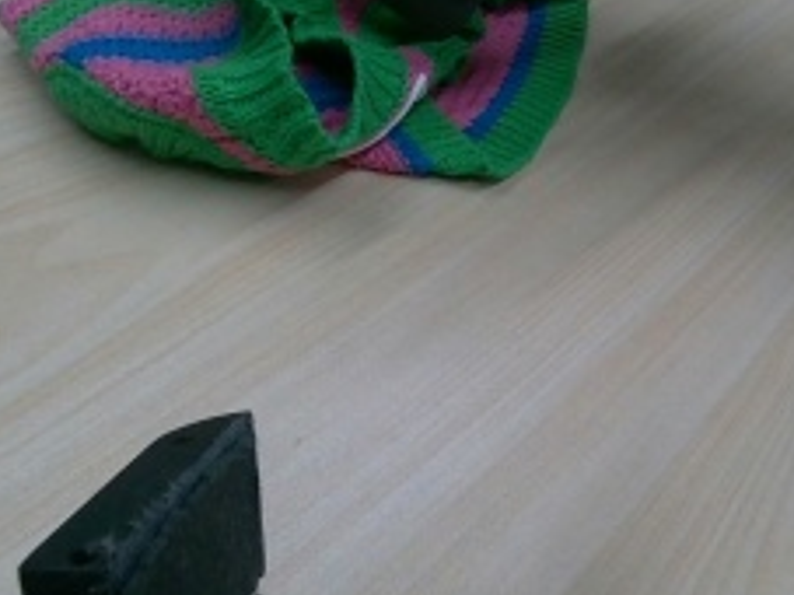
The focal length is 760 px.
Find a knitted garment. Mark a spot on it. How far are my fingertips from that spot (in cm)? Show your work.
Where the fingertips would meet: pixel (544, 460), depth ≈ 11.4 cm
Knitted garment: pixel (264, 82), depth ≈ 18.8 cm
Ahead = object depth − fingertip depth = 18.8 − 11.4 = 7.4 cm
Right of the fingertips ≈ -6.3 cm
Down from the fingertips ≈ -8.9 cm
Straight-line distance = √(ahead² + right² + down²) = √(7.4² + (-6.3)² + (-8.9)²) = 13.2 cm
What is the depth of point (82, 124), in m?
0.212
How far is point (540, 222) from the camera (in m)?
0.231
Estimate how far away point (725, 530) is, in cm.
17.7
